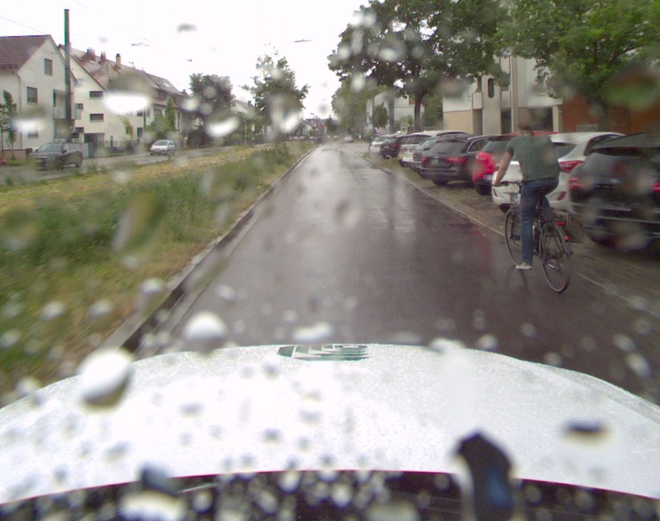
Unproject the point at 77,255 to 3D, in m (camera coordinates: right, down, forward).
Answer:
(-2.98, -0.07, 6.54)

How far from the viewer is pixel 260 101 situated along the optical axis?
28153 mm

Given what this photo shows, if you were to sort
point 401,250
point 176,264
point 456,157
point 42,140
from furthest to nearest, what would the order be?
point 42,140 → point 456,157 → point 401,250 → point 176,264

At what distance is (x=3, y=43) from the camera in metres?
44.8

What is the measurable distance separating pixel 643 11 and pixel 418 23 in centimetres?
1649

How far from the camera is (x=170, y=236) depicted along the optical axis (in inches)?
301

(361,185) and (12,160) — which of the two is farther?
(12,160)

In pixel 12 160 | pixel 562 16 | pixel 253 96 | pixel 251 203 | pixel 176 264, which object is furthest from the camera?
pixel 12 160

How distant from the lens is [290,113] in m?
34.4

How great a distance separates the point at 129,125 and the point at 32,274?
55.3 metres

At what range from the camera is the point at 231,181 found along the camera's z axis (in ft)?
43.6

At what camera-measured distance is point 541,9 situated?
20581 millimetres

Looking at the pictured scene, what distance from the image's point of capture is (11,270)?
5484 mm

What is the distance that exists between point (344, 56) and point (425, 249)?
21.1 meters

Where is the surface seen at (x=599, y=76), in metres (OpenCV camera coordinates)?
(9.88, -6.63, 19.52)

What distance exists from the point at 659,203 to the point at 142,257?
5857mm

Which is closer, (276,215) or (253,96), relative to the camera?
(276,215)

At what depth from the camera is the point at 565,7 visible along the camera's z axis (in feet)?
67.9

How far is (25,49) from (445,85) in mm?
37118

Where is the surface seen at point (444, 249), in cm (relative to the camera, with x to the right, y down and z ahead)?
(156, -18, 774)

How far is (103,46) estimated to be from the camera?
62791mm

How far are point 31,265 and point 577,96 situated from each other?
24776mm

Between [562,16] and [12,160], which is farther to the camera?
[12,160]
